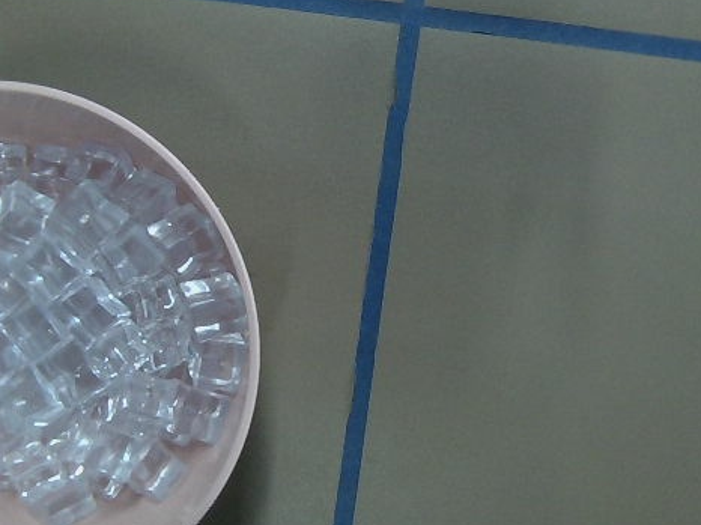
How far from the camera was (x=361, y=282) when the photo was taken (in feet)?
1.171

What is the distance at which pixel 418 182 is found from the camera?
1.168 ft

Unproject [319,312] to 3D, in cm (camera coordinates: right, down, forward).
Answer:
(-1.6, 2.6, 35.7)

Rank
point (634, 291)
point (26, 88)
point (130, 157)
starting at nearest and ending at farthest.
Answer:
point (26, 88)
point (130, 157)
point (634, 291)

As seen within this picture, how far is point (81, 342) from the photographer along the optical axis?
0.299 m

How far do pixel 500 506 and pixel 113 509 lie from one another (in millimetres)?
192

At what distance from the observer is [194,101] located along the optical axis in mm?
357

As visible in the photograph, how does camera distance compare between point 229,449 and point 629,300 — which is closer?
point 229,449

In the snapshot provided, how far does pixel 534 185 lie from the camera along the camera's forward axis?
0.355 m

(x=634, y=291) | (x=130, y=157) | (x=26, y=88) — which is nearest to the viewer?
(x=26, y=88)

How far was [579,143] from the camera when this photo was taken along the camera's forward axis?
35.5 centimetres

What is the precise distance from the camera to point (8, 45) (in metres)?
0.358

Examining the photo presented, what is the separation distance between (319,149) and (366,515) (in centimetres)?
19.1

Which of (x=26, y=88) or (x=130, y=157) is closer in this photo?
(x=26, y=88)

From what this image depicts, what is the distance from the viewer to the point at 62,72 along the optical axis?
35.8cm

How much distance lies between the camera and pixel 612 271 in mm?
355

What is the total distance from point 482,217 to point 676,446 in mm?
156

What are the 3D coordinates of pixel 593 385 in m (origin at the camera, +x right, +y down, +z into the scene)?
(0.125, 0.064, 0.356)

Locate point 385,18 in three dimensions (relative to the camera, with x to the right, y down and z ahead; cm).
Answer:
(1.8, -12.3, 35.5)

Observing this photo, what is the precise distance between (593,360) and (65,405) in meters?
0.256

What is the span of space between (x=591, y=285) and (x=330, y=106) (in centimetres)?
16.2

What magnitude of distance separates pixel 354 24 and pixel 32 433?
24.7 cm
